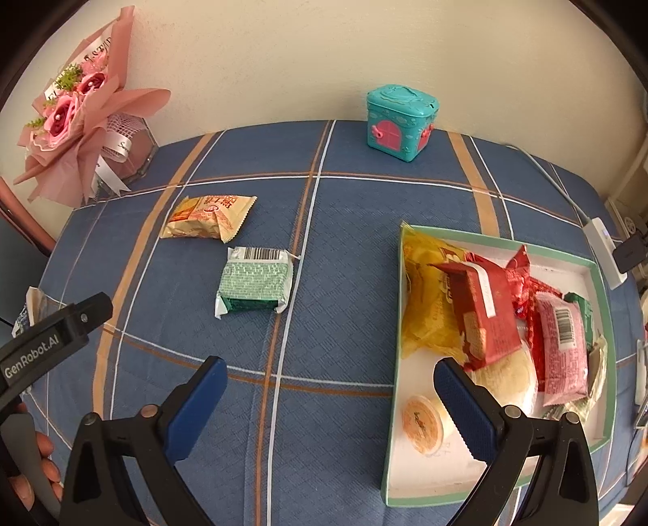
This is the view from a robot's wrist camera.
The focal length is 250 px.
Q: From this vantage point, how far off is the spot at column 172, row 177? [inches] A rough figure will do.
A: 12 in
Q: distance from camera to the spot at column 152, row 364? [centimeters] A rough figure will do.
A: 20 cm
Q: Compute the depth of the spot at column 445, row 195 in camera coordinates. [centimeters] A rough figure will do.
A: 26 cm
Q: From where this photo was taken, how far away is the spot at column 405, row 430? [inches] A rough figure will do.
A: 6 in
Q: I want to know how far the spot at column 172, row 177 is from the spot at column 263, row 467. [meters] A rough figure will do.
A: 0.41 m
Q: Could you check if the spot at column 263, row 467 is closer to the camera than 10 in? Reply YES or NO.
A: YES
